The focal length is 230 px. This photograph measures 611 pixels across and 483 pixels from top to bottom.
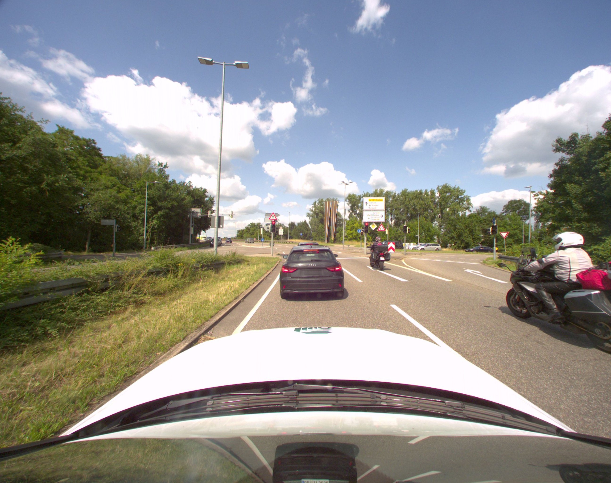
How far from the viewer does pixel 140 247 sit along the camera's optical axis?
29919 millimetres

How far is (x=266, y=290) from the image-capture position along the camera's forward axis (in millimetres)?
6969

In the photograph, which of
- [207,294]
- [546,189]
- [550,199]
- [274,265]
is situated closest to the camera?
[207,294]

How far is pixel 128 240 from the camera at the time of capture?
89.6 feet

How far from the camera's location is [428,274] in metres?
9.94

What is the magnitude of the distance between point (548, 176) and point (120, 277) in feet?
103

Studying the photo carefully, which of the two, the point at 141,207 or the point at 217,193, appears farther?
the point at 141,207

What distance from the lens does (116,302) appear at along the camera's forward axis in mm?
4200

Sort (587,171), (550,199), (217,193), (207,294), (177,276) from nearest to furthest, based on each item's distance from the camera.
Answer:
(207,294), (177,276), (217,193), (587,171), (550,199)

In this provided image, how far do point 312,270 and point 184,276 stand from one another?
393cm

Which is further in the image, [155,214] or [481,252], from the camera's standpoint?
[481,252]

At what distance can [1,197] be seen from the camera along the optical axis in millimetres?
13055

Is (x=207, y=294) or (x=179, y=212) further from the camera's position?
(x=179, y=212)

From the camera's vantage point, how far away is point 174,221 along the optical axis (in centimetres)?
3628

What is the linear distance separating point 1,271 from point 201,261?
6094 millimetres

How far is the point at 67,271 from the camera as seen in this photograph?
13.3 ft

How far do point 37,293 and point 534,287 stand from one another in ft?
26.3

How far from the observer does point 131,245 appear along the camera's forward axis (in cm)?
2848

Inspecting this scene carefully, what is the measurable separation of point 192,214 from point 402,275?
3751cm

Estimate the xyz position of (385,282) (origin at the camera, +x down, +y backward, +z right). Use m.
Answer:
(1.50, -8.13, 2.70)

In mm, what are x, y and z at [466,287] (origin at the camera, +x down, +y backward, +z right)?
(1507, -7401, 5076)

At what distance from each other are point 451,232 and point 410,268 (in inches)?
3143

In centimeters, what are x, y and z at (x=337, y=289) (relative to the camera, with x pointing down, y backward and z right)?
(122, -581, 70)
